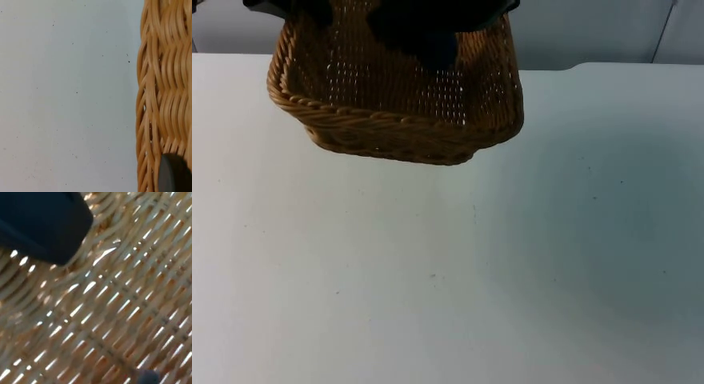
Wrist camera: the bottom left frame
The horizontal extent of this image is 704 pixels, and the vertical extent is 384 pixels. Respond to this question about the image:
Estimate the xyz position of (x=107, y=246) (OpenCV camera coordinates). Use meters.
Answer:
(0.005, -0.018, 0.169)

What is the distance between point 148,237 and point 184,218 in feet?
0.07

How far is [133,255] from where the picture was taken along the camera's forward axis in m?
0.17

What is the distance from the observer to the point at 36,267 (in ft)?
0.49

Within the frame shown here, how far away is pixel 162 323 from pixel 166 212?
0.05 m

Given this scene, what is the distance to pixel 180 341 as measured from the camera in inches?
6.13

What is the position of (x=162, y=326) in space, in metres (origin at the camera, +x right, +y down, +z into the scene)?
(0.028, 0.016, 0.158)

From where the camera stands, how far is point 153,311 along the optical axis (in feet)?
0.53

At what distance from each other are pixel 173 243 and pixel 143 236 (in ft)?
0.05

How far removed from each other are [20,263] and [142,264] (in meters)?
0.06

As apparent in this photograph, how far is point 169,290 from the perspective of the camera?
16.3cm

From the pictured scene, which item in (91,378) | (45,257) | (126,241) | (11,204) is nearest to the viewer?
(11,204)

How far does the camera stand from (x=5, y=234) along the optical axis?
0.11m

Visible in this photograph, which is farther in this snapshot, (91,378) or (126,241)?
(126,241)

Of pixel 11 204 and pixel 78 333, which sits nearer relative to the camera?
pixel 11 204

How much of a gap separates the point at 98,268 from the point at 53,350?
0.132 feet

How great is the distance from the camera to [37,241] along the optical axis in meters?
0.12

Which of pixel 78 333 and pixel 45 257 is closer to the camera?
pixel 45 257

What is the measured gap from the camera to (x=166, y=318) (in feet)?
0.52

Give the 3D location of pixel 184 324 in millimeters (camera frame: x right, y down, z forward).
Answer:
(38, 16, 158)

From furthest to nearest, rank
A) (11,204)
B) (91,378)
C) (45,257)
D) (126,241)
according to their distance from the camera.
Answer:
1. (126,241)
2. (91,378)
3. (45,257)
4. (11,204)

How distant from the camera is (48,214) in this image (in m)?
0.12
